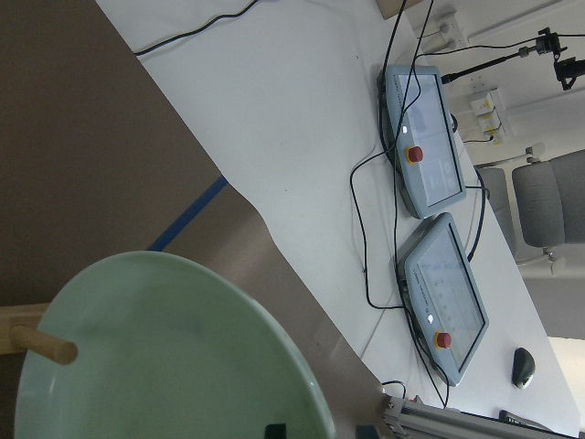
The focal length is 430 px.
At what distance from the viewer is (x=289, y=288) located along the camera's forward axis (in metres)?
0.465

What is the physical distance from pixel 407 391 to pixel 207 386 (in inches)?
26.72

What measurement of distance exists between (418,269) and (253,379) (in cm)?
66.1

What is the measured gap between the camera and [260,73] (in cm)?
60.4

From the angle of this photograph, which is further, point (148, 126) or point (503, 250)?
point (503, 250)

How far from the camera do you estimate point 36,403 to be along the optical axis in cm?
22.0

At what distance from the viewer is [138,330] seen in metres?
0.211

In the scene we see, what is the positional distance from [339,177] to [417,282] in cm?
25.3

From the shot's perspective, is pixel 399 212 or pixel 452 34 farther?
pixel 452 34

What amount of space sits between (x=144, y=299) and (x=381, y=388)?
439 mm

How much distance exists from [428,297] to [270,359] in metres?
0.690

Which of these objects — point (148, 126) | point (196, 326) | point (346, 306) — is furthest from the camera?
point (346, 306)

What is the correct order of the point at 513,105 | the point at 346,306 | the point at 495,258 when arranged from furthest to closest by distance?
1. the point at 513,105
2. the point at 495,258
3. the point at 346,306

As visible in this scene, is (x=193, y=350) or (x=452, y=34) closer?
(x=193, y=350)

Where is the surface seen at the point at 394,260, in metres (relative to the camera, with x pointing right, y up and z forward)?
(0.189, -0.071, 0.794)

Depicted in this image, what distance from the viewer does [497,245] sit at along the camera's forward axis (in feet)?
3.730

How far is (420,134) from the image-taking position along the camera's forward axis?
0.847 m

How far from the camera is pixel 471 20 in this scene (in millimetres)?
1977

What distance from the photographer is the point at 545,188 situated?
6.466 feet

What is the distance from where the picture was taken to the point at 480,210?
3.524 ft

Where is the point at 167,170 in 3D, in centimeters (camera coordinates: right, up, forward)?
(-11.1, 4.6, 37.8)

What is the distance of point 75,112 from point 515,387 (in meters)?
1.222

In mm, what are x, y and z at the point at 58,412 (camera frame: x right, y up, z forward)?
(-124, -100, 224)
